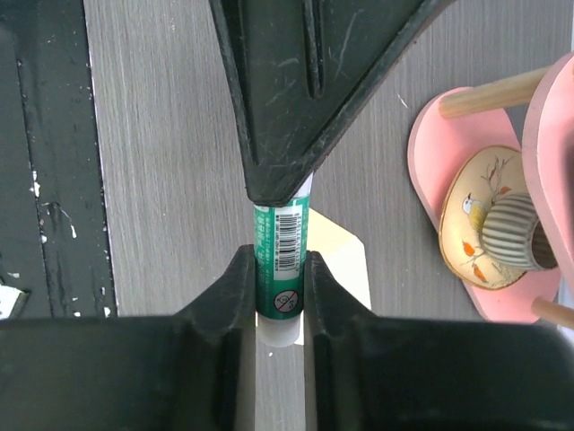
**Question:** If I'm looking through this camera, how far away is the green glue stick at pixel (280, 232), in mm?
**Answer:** ~119 mm

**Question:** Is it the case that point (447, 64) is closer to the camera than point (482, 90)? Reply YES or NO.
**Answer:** NO

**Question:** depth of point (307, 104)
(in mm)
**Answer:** ~98 mm

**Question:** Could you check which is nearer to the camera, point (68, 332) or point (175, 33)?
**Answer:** point (68, 332)

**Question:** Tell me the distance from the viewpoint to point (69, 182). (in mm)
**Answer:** ~353 mm

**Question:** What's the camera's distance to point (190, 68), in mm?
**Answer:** ~380 mm

